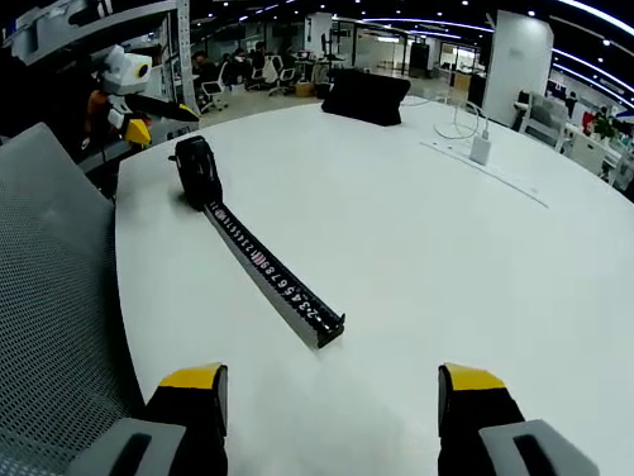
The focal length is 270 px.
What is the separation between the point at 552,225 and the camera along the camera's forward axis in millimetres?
297

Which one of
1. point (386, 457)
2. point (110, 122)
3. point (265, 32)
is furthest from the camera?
point (265, 32)

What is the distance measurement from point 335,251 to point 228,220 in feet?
0.413

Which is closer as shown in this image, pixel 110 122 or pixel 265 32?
pixel 110 122

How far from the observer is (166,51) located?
1036 mm

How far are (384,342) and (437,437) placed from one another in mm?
83

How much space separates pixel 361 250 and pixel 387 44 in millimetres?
6555

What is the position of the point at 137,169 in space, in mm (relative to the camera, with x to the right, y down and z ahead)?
(-388, -150, 472)

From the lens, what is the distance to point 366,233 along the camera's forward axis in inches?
11.16

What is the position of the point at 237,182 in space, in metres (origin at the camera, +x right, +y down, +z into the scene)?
(-0.118, -0.081, 0.380)

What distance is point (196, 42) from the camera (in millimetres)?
4187

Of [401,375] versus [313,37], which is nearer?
[401,375]

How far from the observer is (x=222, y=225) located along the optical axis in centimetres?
28.8

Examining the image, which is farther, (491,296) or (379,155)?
(379,155)

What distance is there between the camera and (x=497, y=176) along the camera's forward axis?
1.335 ft

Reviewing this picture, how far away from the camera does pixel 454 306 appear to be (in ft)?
0.671

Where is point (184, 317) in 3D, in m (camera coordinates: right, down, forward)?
(-0.113, 0.067, 0.202)

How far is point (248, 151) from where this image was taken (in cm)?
47.6

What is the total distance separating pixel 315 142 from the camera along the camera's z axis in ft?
1.654

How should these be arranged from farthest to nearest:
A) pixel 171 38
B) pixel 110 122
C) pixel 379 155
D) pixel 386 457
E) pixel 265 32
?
1. pixel 265 32
2. pixel 171 38
3. pixel 379 155
4. pixel 110 122
5. pixel 386 457

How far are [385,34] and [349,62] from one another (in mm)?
1264

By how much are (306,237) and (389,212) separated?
0.353 feet

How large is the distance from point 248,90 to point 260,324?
5299mm
